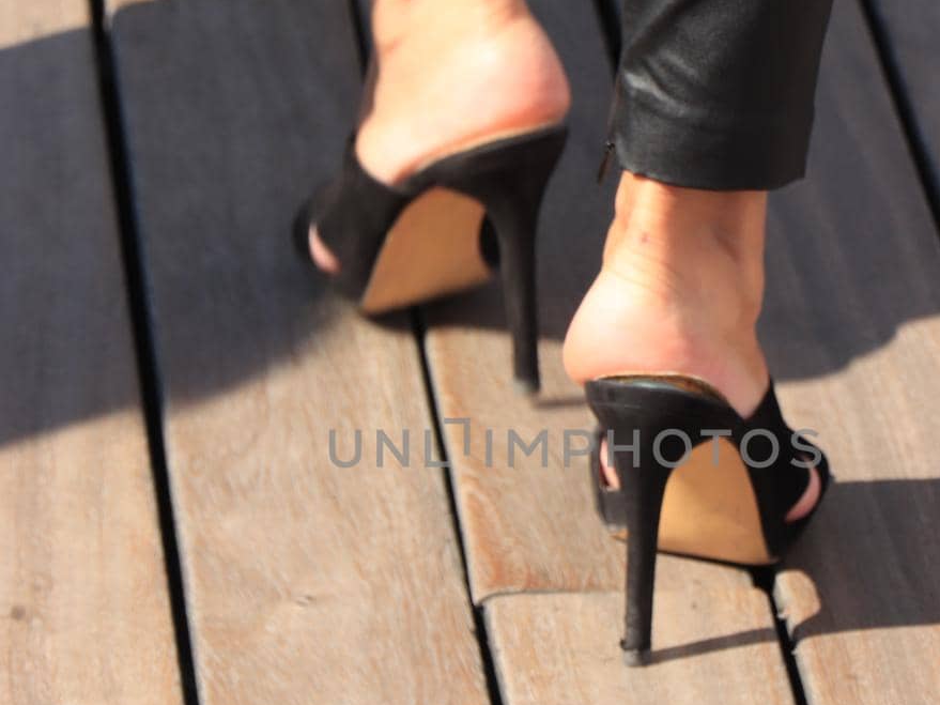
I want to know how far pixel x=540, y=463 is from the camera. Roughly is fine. About 47 inches
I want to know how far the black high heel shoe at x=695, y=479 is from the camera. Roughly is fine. About 44 inches
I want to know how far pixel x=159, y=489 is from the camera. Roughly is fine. About 47 inches
